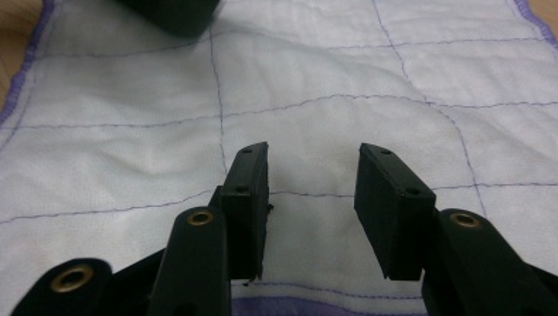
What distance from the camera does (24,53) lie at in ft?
0.518

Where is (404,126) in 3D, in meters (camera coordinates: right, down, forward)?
(0.057, -0.014, 0.139)

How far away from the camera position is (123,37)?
0.544 feet

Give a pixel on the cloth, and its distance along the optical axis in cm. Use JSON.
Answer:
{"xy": [337, 71], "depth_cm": 15.6}

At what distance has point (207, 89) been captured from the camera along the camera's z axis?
148 mm

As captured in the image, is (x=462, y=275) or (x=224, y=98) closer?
(x=462, y=275)

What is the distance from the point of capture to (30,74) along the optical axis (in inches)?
5.92

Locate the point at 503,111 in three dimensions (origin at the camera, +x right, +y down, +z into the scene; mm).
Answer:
(108, -23, 146)

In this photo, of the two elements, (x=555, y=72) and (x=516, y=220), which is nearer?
(x=516, y=220)

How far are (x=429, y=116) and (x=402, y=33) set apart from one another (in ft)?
0.194

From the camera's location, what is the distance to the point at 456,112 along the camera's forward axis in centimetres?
14.5

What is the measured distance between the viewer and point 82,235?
111mm

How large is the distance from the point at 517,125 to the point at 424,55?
0.056m

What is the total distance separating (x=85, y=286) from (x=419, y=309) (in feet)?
0.277

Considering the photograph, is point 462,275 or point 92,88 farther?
point 92,88

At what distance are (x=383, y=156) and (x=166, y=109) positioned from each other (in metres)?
0.100

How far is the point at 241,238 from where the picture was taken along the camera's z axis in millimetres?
69

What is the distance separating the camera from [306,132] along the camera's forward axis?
0.449 feet
